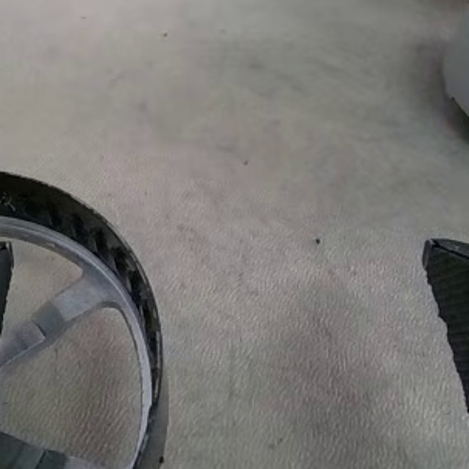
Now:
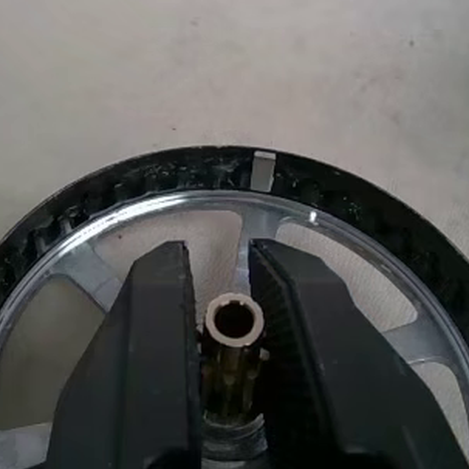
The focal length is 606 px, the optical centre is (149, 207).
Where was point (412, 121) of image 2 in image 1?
[157, 106]
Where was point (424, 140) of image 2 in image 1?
[167, 122]
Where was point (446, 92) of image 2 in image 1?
[193, 75]
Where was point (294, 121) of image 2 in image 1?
[39, 124]
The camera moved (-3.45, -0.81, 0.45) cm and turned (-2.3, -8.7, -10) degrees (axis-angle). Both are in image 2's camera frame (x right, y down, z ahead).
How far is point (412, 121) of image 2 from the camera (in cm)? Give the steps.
Match in image 1: (157, 106)
Lens distortion: small
Without the rotation = (157, 106) rotated by (2.3, 8.7, 10) degrees = (270, 90)
Parallax in x = 270 - 412 = -142 px
Pixels from centre = 270 - 149 = 121 px
Depth = (focal length * move right - pixels from centre * move ahead) / parallax = (606 * (-3.45) - 121 * 0.45) / (-142) = (-2090.7 - 54.45) / (-142) = -2145.15 / (-142) = 15.1 cm
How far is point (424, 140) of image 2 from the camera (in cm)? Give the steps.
Match in image 1: (167, 122)
Lens distortion: small
Without the rotation = (167, 122) rotated by (2.3, 8.7, 10) degrees = (277, 108)
Parallax in x = 277 - 424 = -147 px
Pixels from centre = 277 - 149 = 128 px
Depth = (focal length * move right - pixels from centre * move ahead) / parallax = (606 * (-3.45) - 128 * 0.45) / (-147) = (-2090.7 - 57.6) / (-147) = -2148.3 / (-147) = 14.6 cm
